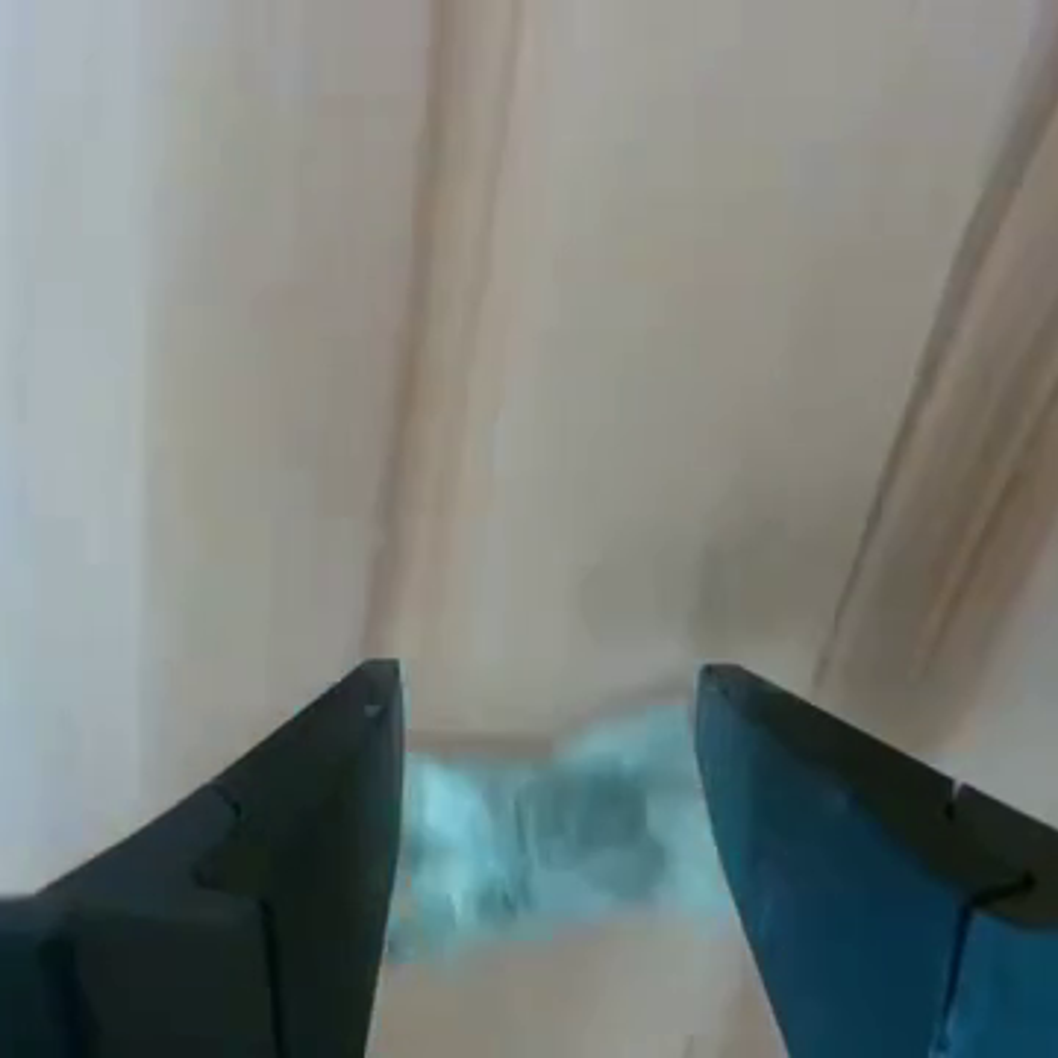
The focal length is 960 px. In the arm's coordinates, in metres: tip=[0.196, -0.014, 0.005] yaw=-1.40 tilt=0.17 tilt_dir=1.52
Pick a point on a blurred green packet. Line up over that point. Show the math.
Blurred green packet: pixel (533, 839)
Going straight down, the gripper lands at: (562, 662)
Gap right in the image ~ -0.003 m
Gap up in the image ~ -0.027 m
Image right, in the arm's axes = (cos(yaw), sin(yaw)) = (cos(-1.40), sin(-1.40)) = (0.170, -0.985)
Image up, in the arm's axes = (-sin(yaw), cos(yaw)) = (0.985, 0.170)
Move = gap right * image right + gap up * image up = -0.003 * (0.170, -0.985) + (-0.027) * (0.985, 0.170) = (-0.027, -0.002) m
New position = tip + move = (0.196, -0.014) + (-0.027, -0.002) = (0.169, -0.016) m
Length of the move = sqrt((-0.027)**2 + (-0.002)**2) = 0.027 m
Already lined up (within 0.02 m)? 0.027 >= 0.02, so no
